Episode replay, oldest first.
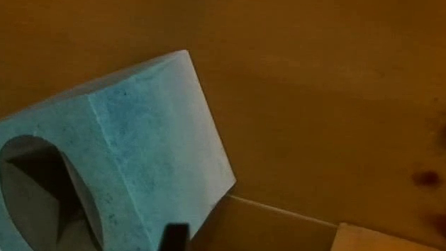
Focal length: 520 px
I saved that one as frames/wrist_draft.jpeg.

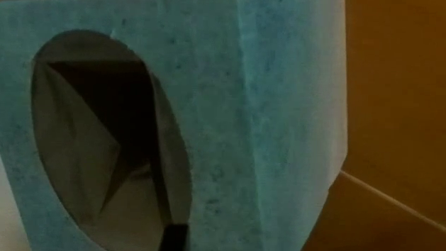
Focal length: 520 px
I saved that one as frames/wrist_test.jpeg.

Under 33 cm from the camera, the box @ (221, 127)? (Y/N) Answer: Y
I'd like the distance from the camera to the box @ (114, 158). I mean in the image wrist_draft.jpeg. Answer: 27.7 cm
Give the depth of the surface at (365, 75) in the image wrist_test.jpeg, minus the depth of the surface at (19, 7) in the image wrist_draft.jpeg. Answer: -15.5 cm
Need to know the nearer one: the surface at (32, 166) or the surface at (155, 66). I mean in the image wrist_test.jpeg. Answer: The surface at (155, 66)
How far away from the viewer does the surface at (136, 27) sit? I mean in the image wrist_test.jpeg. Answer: 16.0 cm
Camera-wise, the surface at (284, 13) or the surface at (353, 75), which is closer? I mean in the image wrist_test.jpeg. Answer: The surface at (284, 13)
